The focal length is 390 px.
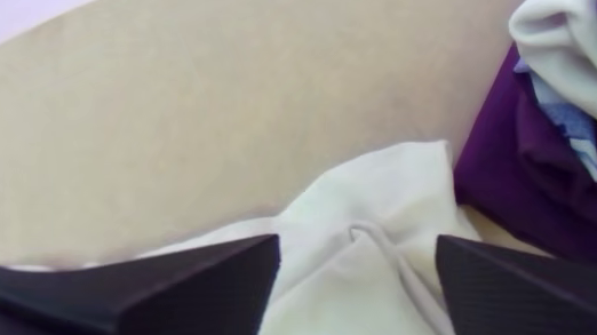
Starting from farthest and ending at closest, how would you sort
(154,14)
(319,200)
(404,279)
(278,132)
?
1. (154,14)
2. (278,132)
3. (319,200)
4. (404,279)

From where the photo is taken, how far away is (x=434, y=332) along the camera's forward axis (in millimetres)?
163

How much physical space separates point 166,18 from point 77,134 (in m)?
0.095

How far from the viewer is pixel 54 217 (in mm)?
204

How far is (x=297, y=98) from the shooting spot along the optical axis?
214mm

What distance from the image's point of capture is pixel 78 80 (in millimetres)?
231

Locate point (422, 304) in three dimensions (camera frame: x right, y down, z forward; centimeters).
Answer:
(5.2, 6.1, 15.8)

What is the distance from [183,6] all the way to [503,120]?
211mm

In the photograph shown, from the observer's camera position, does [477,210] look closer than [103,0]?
Yes

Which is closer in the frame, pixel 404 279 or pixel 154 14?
pixel 404 279

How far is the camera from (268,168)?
20.3 centimetres

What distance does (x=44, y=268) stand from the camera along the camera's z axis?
0.195 metres

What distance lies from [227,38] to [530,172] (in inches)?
7.32

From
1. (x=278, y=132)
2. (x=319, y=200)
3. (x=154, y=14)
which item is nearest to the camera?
(x=319, y=200)

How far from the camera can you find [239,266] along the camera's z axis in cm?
8.5

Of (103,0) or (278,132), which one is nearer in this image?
(278,132)

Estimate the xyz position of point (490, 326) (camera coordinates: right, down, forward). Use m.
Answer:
(0.039, 0.034, 0.071)

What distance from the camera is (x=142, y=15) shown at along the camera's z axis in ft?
0.798

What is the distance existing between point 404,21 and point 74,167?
222mm

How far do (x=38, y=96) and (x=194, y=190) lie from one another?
14.7cm

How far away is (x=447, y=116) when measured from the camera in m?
0.204

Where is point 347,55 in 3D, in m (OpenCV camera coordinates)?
(0.027, -0.065, 0.221)

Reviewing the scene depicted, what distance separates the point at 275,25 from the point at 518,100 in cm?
14.8
